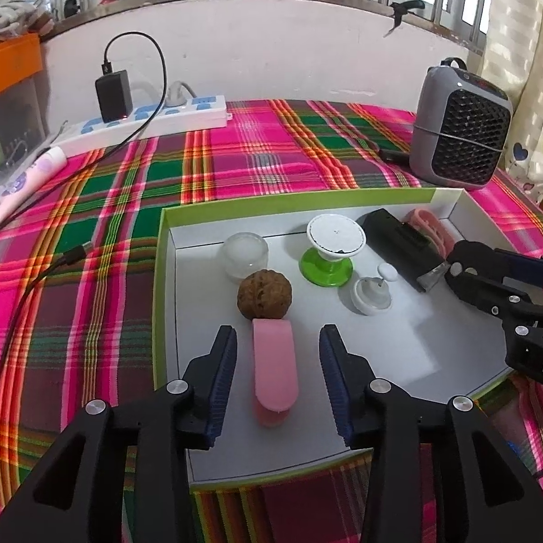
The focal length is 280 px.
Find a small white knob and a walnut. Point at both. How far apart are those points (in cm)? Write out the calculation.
Small white knob: pixel (373, 292), depth ≈ 14.4 cm
Walnut: pixel (264, 294), depth ≈ 13.4 cm
Offset across the image ≈ 5.8 cm
Depth offset = 14.4 − 13.4 = 1.0 cm
Straight-line distance = √(offset across the image² + depth offset²) = √(5.8² + 1.0²) = 5.9 cm
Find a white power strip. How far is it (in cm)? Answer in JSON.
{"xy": [150, 121], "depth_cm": 29.1}
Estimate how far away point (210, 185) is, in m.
0.230
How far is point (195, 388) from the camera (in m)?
0.078
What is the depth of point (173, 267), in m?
0.159
